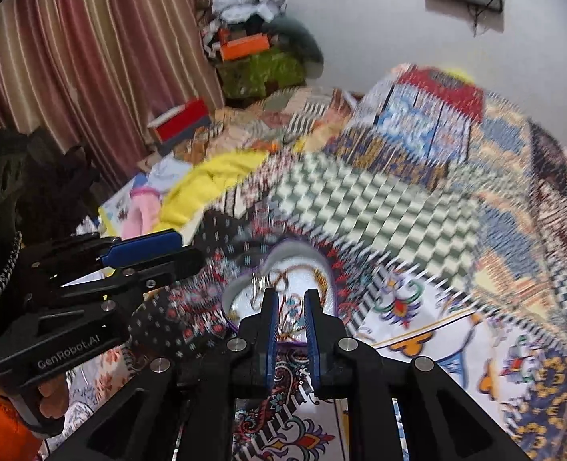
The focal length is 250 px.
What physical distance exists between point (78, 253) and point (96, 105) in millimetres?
1580

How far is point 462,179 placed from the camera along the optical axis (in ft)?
1.068

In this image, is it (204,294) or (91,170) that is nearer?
(204,294)

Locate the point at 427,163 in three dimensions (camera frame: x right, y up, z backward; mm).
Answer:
(274, 129, -402)

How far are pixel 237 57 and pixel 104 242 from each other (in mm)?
1454

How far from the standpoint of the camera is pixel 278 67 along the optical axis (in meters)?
1.289

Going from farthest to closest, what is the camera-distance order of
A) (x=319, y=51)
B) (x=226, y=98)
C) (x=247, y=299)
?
(x=226, y=98)
(x=319, y=51)
(x=247, y=299)

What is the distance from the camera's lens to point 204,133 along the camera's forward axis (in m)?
0.797

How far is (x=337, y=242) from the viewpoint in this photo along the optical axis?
0.247m

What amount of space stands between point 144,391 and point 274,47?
1.612 meters

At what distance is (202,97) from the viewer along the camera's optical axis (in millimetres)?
1486

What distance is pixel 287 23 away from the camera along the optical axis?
42.15 inches

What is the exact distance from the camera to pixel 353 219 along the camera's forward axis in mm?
256

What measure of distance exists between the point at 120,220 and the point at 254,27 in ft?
4.112

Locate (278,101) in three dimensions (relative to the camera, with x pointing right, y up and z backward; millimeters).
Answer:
(-23, 562, -979)

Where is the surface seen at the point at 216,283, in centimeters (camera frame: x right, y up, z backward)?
(-6.8, -5.4, -24.4)

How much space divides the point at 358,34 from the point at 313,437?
163.3 centimetres

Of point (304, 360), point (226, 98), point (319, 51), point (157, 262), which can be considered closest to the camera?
point (157, 262)

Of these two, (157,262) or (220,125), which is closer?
(157,262)

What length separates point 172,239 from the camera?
0.507ft

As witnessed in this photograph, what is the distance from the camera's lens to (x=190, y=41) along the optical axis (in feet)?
4.020

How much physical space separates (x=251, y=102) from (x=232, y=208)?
1.433 meters

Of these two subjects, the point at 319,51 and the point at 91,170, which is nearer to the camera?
the point at 91,170
